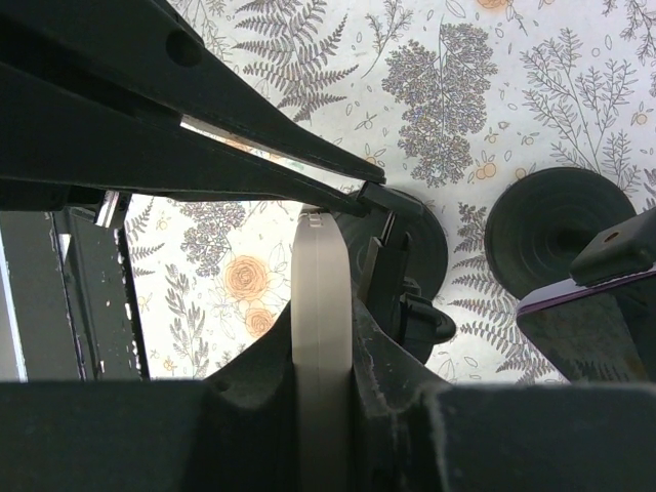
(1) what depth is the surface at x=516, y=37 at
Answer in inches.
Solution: 13.7
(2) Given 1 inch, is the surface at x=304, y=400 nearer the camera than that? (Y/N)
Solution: N.
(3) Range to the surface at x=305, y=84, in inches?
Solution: 14.8
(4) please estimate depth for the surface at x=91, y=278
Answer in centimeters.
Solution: 41.3
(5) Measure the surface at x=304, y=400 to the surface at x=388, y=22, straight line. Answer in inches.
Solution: 13.9
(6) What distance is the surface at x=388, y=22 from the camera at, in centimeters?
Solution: 36.3
